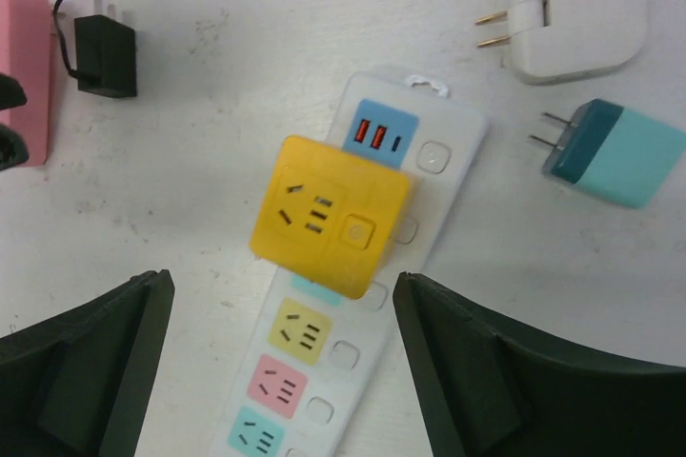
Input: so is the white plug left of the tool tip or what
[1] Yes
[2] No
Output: [2]
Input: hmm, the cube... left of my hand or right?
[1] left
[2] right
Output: [2]
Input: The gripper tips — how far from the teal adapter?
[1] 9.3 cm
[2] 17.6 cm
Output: [2]
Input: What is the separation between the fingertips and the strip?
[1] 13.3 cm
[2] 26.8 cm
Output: [1]
